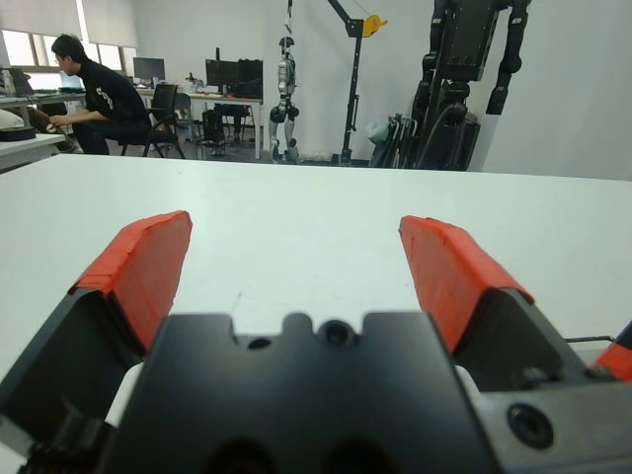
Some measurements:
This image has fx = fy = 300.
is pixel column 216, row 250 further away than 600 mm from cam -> nope
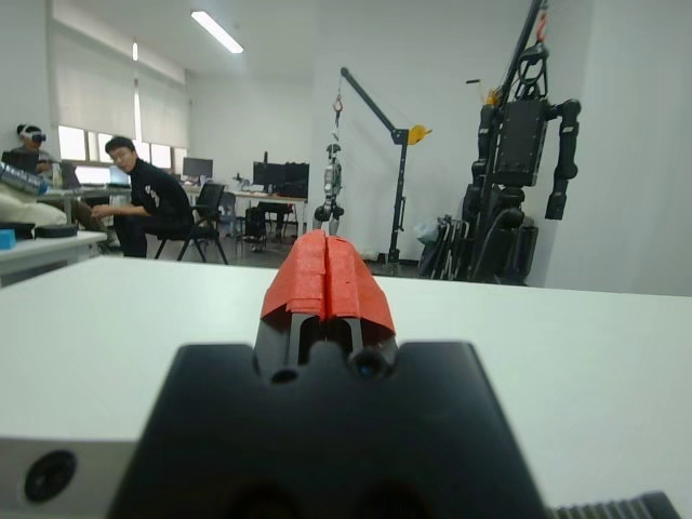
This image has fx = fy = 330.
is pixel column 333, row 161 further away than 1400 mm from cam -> yep
